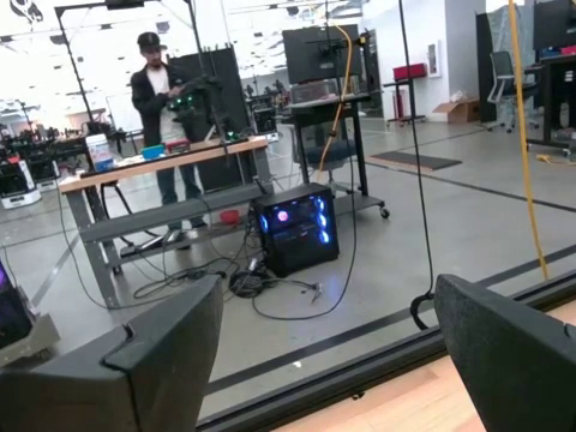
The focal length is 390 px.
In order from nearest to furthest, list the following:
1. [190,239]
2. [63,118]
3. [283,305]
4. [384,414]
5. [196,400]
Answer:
1. [196,400]
2. [384,414]
3. [283,305]
4. [190,239]
5. [63,118]

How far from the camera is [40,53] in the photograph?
372.5 cm

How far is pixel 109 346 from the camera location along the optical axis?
6.6 cm

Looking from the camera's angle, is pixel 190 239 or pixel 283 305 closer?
pixel 283 305

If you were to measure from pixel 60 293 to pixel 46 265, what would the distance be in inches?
23.30

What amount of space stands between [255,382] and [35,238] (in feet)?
9.610

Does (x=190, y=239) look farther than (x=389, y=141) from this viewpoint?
No

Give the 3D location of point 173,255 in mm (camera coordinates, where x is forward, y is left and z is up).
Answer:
(2586, 762, -260)

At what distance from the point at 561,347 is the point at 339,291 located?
1844mm

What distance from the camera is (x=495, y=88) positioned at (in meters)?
4.037

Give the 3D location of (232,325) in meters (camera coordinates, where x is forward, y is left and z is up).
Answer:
(1.758, 0.253, -0.498)

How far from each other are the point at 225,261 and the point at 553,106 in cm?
299.8

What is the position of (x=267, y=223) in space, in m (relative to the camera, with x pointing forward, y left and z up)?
(2.078, 0.112, -0.042)

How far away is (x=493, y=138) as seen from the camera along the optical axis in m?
3.932

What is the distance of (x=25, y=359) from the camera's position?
171.0 cm

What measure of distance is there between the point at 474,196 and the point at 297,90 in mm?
1404

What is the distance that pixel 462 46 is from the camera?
4.412 meters

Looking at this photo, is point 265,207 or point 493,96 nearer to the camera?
point 265,207

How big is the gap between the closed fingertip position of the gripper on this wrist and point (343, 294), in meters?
1.768

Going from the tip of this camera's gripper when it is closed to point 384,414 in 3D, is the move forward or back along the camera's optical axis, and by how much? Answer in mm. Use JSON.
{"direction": "forward", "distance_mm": 199}

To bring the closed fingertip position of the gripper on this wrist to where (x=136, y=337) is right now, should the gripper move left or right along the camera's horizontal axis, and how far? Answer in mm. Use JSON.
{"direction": "left", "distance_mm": 38}

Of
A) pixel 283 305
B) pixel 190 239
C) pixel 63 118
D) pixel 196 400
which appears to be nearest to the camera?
pixel 196 400

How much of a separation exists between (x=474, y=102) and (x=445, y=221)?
112.14 inches

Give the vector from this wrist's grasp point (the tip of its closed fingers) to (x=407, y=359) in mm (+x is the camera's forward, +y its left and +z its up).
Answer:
(244, -99, -111)

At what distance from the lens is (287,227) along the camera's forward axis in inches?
83.20

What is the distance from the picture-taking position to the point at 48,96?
386.8 cm

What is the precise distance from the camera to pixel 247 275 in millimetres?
2087
